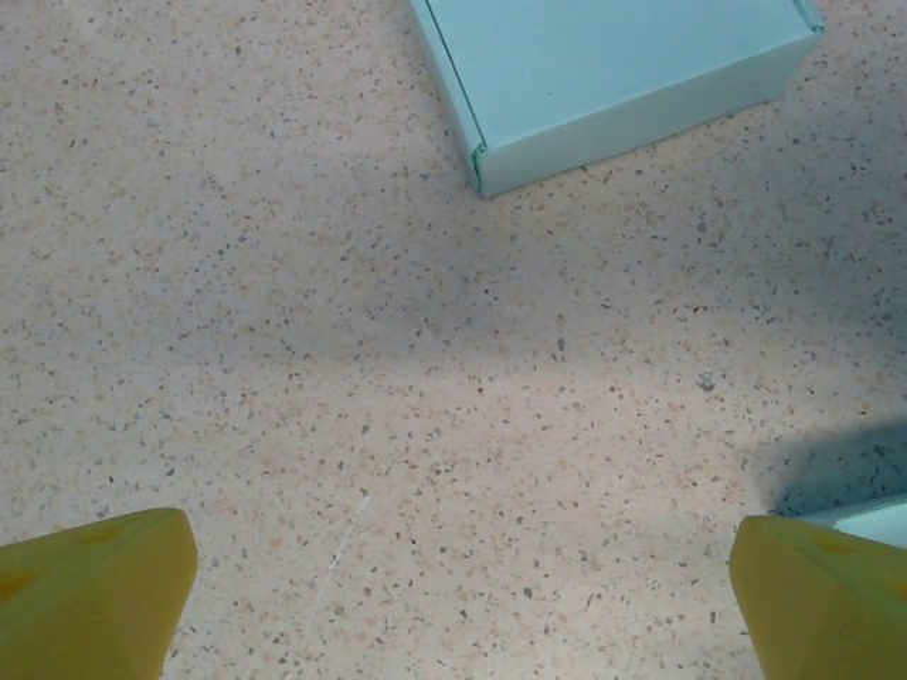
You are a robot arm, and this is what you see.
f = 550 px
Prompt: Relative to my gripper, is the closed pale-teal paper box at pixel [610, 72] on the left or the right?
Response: Right.

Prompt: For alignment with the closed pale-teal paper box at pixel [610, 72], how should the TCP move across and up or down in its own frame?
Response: Right 6.0 centimeters / up 6.8 centimeters.

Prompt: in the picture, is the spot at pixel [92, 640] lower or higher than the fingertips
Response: Lower.

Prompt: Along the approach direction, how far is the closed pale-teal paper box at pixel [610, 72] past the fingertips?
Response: 18.5 centimeters.

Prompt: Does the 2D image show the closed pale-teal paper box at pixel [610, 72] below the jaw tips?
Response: No.

